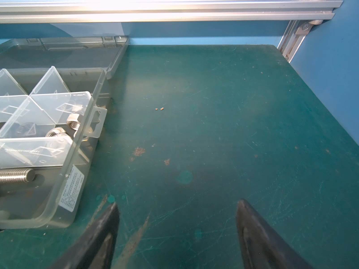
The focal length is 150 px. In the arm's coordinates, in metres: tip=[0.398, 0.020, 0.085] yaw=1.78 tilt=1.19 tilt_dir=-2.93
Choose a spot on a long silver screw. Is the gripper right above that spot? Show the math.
Long silver screw: at (3, 176)
Spot straight below the gripper: (176, 237)
Error right in the image ≈ -0.199 m
Error up in the image ≈ 0.051 m
Image right, in the arm's axes = (cos(yaw), sin(yaw)) = (cos(1.78), sin(1.78)) = (-0.208, 0.978)
Image up, in the arm's axes = (-sin(yaw), cos(yaw)) = (-0.978, -0.208)
Move = error right × image right + error up × image up = -0.199 × (-0.208, 0.978) + 0.051 × (-0.978, -0.208) = (-0.008, -0.205) m
Target = tip + move = (0.398, 0.020) + (-0.008, -0.205) = (0.390, -0.185) m
Length of the move = √((-0.008)² + (-0.205)²) = 0.205 m
Lined up (within 0.02 m)? 0.205 ≥ 0.02, so no
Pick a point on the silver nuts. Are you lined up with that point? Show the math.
Silver nuts: at (72, 122)
Spot straight below the gripper: (176, 237)
Error right in the image ≈ -0.145 m
Error up in the image ≈ 0.122 m
Image right, in the arm's axes = (cos(yaw), sin(yaw)) = (cos(1.78), sin(1.78)) = (-0.208, 0.978)
Image up, in the arm's axes = (-sin(yaw), cos(yaw)) = (-0.978, -0.208)
Move = error right × image right + error up × image up = -0.145 × (-0.208, 0.978) + 0.122 × (-0.978, -0.208) = (-0.089, -0.167) m
Target = tip + move = (0.398, 0.020) + (-0.089, -0.167) = (0.309, -0.147) m
Length of the move = √((-0.089)² + (-0.167)²) = 0.189 m
Lined up (within 0.02 m)? 0.189 ≥ 0.02, so no
